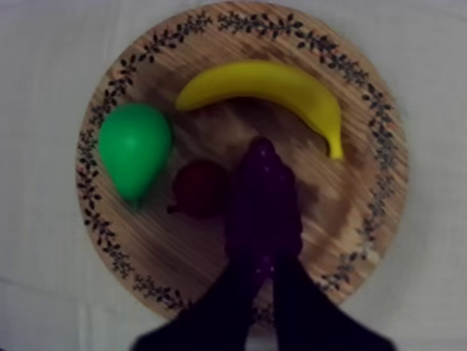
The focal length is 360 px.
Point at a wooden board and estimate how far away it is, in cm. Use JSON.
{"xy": [158, 247], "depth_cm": 31.7}
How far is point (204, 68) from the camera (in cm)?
30.0
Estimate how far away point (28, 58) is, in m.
0.31
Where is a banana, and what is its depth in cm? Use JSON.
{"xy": [269, 80], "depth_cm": 27.1}
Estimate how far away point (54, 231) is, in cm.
32.0
